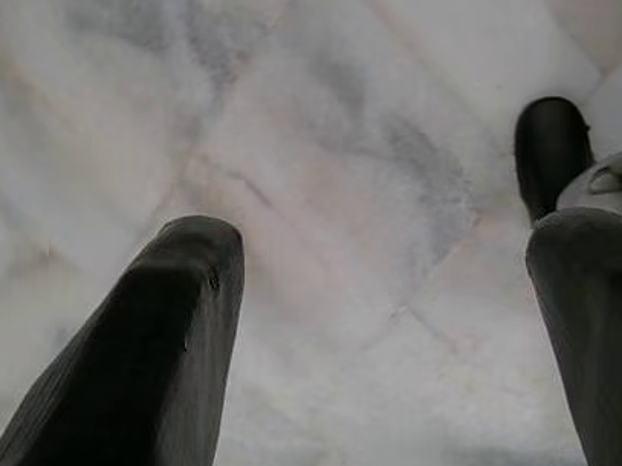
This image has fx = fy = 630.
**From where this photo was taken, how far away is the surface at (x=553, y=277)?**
8.9 centimetres

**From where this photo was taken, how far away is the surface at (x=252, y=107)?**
63.6 centimetres

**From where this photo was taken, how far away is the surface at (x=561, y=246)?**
8.9 centimetres

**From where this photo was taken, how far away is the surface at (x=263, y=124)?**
63.7 centimetres

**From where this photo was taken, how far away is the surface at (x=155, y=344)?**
6.7 centimetres

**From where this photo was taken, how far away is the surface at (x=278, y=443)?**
71.7 centimetres

